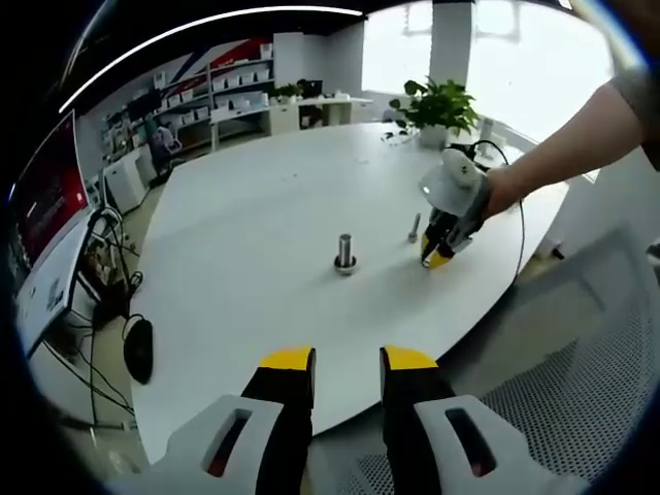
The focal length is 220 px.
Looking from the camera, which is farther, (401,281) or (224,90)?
(224,90)

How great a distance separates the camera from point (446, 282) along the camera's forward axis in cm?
34.1

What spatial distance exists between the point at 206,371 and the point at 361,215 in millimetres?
415

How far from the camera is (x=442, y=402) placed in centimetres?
5.6

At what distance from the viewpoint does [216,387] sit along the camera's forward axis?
8.17 inches

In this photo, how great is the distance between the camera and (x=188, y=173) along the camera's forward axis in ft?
2.35

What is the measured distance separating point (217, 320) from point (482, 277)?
18.01 inches

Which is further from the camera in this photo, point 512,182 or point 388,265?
point 388,265

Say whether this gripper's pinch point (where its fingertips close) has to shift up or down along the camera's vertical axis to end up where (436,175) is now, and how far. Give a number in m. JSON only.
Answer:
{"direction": "up", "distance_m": 0.140}

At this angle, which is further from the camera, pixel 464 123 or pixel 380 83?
pixel 380 83

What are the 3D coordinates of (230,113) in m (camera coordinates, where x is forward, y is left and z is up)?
(2.131, 1.462, 1.779)

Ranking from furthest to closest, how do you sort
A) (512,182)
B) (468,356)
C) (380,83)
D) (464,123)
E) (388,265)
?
(380,83)
(464,123)
(388,265)
(468,356)
(512,182)

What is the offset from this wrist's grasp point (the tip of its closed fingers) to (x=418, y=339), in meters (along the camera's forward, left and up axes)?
(0.145, -0.104, -0.070)

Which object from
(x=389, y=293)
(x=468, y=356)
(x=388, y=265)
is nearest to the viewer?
(x=468, y=356)

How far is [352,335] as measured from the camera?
27.7 cm

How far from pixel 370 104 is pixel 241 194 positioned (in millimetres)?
3276

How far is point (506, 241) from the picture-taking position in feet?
1.39

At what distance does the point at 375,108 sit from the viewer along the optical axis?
3.43 metres

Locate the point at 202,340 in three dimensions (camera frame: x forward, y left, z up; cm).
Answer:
(25.3, 20.7, -13.1)

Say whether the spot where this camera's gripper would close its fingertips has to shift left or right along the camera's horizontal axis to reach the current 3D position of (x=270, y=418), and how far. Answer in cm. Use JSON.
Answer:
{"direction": "left", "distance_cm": 2.0}

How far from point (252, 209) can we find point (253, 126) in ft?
16.18

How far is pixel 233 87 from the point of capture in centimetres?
334.7

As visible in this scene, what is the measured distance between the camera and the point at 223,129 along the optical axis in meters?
3.84

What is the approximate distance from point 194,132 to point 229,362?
5.45m

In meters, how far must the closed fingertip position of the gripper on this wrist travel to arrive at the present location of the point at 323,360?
0.15

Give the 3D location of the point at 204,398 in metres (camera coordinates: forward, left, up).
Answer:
(0.193, 0.181, -0.191)

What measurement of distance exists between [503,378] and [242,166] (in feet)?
3.04
